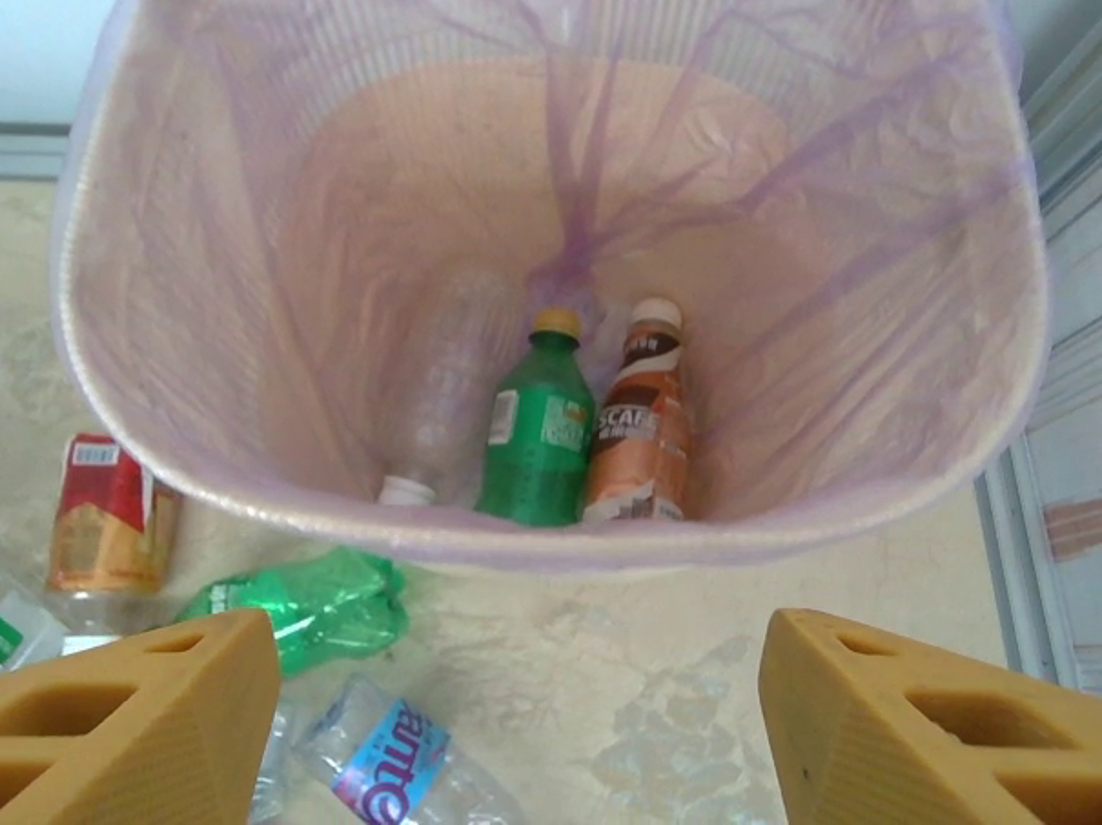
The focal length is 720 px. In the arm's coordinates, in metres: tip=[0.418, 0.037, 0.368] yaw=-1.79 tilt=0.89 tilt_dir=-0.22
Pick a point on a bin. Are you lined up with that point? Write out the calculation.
Bin: at (556, 536)
Where the gripper would land, going straight down: (524, 689)
Error right in the image ≈ 0.007 m
Error up in the image ≈ 0.025 m
Image right, in the arm's axes = (cos(yaw), sin(yaw)) = (cos(-1.79), sin(-1.79)) = (-0.217, -0.976)
Image up, in the arm's axes = (-sin(yaw), cos(yaw)) = (0.976, -0.217)
Move = error right · image right + error up · image up = 0.007 · (-0.217, -0.976) + 0.025 · (0.976, -0.217) = (0.023, -0.012) m
Target = tip + move = (0.418, 0.037) + (0.023, -0.012) = (0.441, 0.025) m
Distance to move = √(0.023² + (-0.012)²) = 0.026 m
Lined up (within 0.02 m)? 0.026 ≥ 0.02, so no
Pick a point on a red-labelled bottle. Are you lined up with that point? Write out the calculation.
Red-labelled bottle: at (104, 512)
Where the gripper would land, going straight down: (524, 689)
Error right in the image ≈ -0.234 m
Error up in the image ≈ 0.088 m
Image right, in the arm's axes = (cos(yaw), sin(yaw)) = (cos(-1.79), sin(-1.79)) = (-0.217, -0.976)
Image up, in the arm's axes = (-sin(yaw), cos(yaw)) = (0.976, -0.217)
Move = error right · image right + error up · image up = -0.234 · (-0.217, -0.976) + 0.088 · (0.976, -0.217) = (0.137, 0.209) m
Target = tip + move = (0.418, 0.037) + (0.137, 0.209) = (0.555, 0.246) m
Distance to move = √(0.137² + 0.209²) = 0.250 m
Lined up (within 0.02 m)? 0.250 ≥ 0.02, so no
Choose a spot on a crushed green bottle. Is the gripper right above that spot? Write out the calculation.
Crushed green bottle: at (301, 607)
Where the gripper would land, going straight down: (524, 689)
Error right in the image ≈ -0.118 m
Error up in the image ≈ 0.039 m
Image right, in the arm's axes = (cos(yaw), sin(yaw)) = (cos(-1.79), sin(-1.79)) = (-0.217, -0.976)
Image up, in the arm's axes = (-sin(yaw), cos(yaw)) = (0.976, -0.217)
Move = error right · image right + error up · image up = -0.118 · (-0.217, -0.976) + 0.039 · (0.976, -0.217) = (0.064, 0.107) m
Target = tip + move = (0.418, 0.037) + (0.064, 0.107) = (0.482, 0.144) m
Distance to move = √(0.064² + 0.107²) = 0.125 m
Lined up (within 0.02 m)? 0.125 ≥ 0.02, so no
